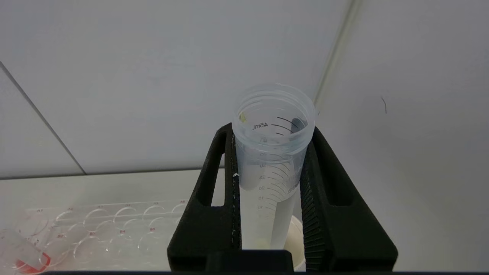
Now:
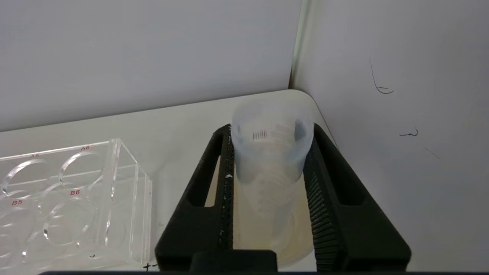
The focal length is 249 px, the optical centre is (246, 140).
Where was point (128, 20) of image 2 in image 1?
[206, 126]
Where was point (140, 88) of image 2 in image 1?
[198, 157]
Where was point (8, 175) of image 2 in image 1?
[142, 214]
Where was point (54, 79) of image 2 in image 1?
[150, 149]
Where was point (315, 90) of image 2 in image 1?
hidden
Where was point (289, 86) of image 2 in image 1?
hidden
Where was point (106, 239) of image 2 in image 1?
hidden
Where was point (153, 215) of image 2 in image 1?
hidden
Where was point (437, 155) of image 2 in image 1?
hidden
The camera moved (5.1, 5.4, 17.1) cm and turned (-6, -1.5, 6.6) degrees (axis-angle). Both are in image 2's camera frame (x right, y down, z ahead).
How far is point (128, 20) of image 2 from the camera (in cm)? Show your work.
Match in image 1: (206, 126)
Lens distortion: small
With the camera's turn undone = (206, 126) rotated by (6, 1.5, -6.6) degrees = (209, 104)
Shift in y = 104 - 20 = 84 px
Pixels from centre = 104 - 140 = -36 px
Depth = (focal length * move down - pixels from centre * move ahead) / shift = (249 * 5.4 - (-36) * 17.1) / 84 = (1344.6 - (-615.6)) / 84 = 1960.2 / 84 = 23.3 cm
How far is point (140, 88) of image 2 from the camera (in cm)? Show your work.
Match in image 1: (198, 157)
Lens distortion: small
With the camera's turn undone = (198, 157) rotated by (6, 1.5, -6.6) degrees = (206, 136)
Shift in x = 206 - 140 = 66 px
Pixels from centre = 206 - 246 = -40 px
Depth = (focal length * move right - pixels from centre * move ahead) / shift = (249 * 5.1 - (-40) * 17.1) / 66 = (1269.9 - (-684)) / 66 = 1953.9 / 66 = 29.6 cm
